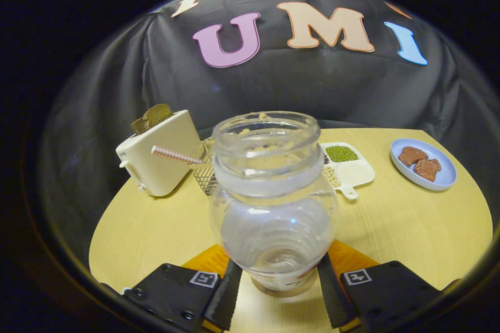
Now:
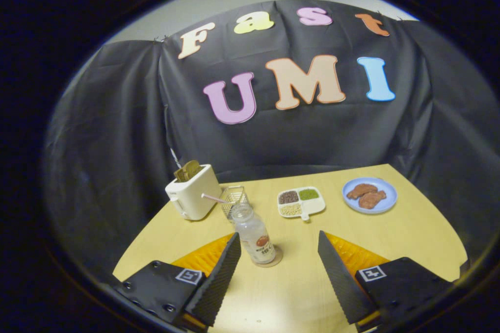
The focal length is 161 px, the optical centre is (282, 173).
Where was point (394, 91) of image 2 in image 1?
[426, 58]
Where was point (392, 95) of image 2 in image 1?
[424, 61]
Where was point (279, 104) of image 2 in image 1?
[292, 42]
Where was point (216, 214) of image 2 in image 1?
[189, 188]
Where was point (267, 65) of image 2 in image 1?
[279, 6]
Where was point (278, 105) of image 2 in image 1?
[290, 43]
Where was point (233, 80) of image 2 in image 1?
[232, 21]
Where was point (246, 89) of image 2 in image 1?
[248, 28]
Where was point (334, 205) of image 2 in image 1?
[385, 174]
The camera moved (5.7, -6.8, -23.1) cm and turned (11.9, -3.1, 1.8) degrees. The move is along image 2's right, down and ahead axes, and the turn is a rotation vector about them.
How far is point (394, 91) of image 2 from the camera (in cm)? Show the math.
In image 1: (426, 58)
Lens distortion: too large to triangulate
Depth by eye ≈ 55.6 cm
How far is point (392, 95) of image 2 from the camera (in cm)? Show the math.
In image 1: (424, 61)
Lens distortion: too large to triangulate
Depth by eye ≈ 57.5 cm
